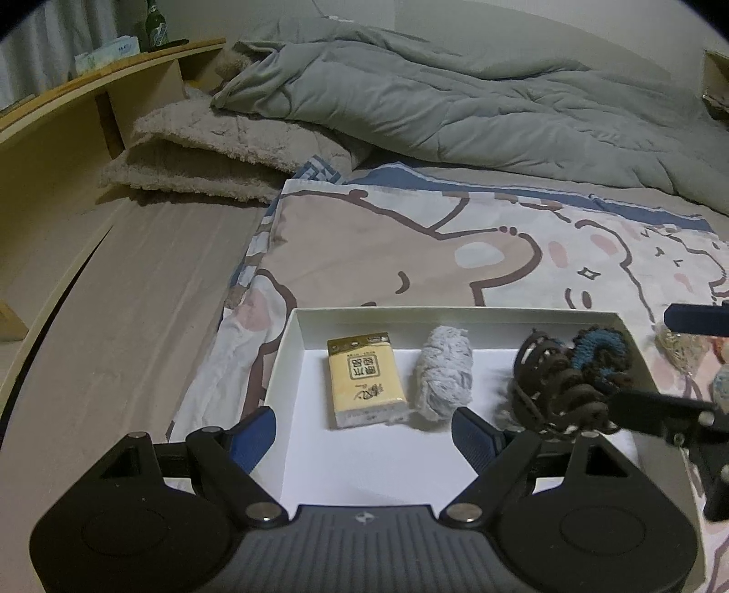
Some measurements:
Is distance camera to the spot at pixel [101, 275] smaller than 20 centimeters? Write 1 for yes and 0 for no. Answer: 0
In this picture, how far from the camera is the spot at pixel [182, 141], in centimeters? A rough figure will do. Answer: 45
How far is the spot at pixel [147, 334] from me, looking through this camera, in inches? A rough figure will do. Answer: 13
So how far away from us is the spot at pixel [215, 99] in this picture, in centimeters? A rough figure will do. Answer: 43
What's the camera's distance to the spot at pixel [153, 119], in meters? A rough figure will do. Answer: 0.42
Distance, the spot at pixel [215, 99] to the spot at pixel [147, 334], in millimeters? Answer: 403
